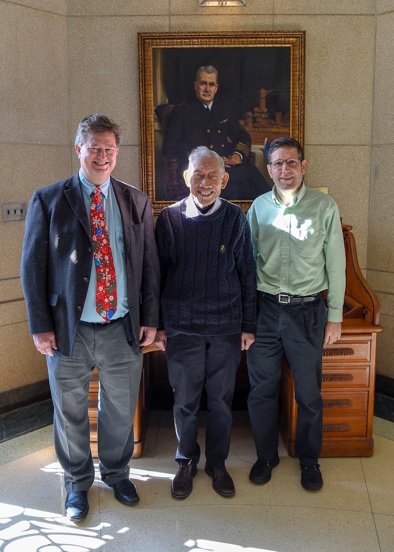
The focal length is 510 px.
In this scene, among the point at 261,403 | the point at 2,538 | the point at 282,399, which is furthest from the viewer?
the point at 282,399

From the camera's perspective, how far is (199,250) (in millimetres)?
2320

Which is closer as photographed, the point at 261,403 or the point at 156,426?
the point at 261,403

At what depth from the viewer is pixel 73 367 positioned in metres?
2.25

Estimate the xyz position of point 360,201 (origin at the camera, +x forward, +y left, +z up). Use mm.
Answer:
(3648, -1173, 536)

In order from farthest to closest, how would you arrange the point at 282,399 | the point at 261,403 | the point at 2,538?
the point at 282,399, the point at 261,403, the point at 2,538

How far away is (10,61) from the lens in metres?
3.25

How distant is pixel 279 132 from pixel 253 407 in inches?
73.8

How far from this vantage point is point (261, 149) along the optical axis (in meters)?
3.48

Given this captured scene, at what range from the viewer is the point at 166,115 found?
3439 mm

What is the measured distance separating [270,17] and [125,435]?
2806 millimetres

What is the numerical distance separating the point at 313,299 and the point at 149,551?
1343 millimetres

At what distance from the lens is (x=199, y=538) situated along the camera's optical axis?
223 cm

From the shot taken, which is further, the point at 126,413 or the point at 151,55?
the point at 151,55

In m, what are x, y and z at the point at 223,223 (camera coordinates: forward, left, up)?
(2.34, -0.12, 0.24)

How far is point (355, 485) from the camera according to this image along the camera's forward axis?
2.62 meters

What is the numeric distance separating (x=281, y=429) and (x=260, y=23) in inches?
105

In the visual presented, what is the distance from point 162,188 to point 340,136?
1292 millimetres

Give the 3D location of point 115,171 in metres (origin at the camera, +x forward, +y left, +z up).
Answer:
(3.60, 0.58, 0.74)

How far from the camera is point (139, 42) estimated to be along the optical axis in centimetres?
338

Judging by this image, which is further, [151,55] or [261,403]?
[151,55]

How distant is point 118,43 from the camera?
3.45 meters

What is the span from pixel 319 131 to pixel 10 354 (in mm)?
2628
